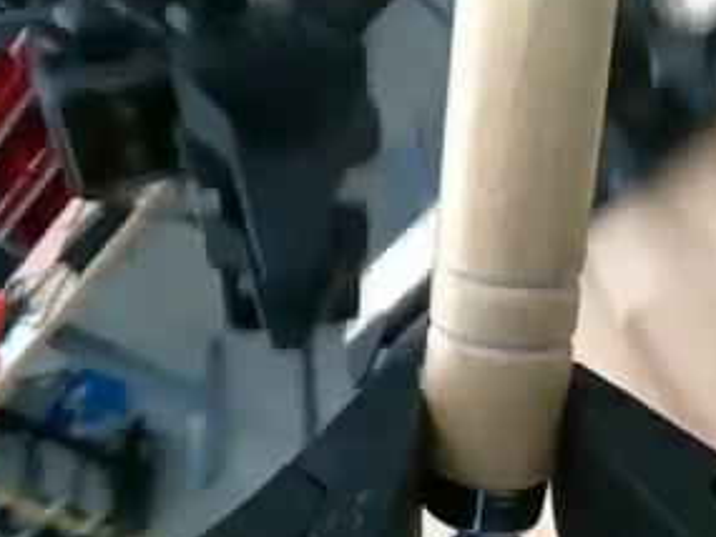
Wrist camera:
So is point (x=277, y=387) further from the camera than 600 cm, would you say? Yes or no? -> no
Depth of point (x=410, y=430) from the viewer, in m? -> Depth: 0.085 m.
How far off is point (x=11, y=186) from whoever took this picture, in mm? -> 5220 mm, roughly.
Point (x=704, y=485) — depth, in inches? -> Its depth is about 2.7 in.
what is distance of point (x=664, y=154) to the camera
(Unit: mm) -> Its depth is about 652 mm.
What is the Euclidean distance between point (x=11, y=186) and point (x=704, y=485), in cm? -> Best guess: 562.1 cm.
